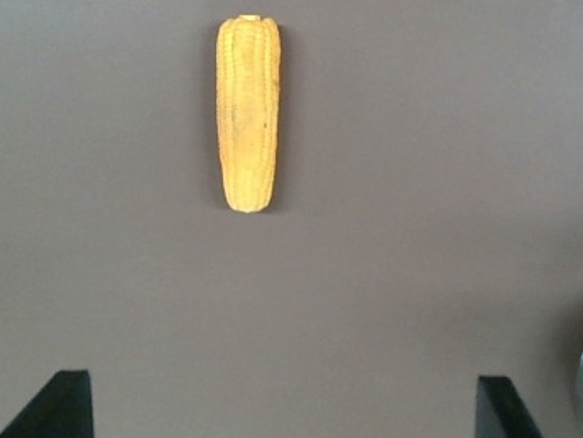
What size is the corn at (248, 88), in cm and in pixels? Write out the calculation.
Actual size: about 15.7 cm
Edges: (248, 16), (248, 212)
Size in the image = 212 - 16 = 196 px
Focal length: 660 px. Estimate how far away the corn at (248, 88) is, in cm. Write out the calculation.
Depth = focal length * actual size / size in the image = 660 * 15.7 / 196 = 52.9 cm
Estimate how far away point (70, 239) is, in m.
0.566
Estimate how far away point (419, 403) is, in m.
0.597
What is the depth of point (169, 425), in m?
0.593
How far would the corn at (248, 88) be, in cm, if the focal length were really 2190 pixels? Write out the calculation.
Depth = focal length * actual size / size in the image = 2190 * 15.7 / 196 = 175.4 cm
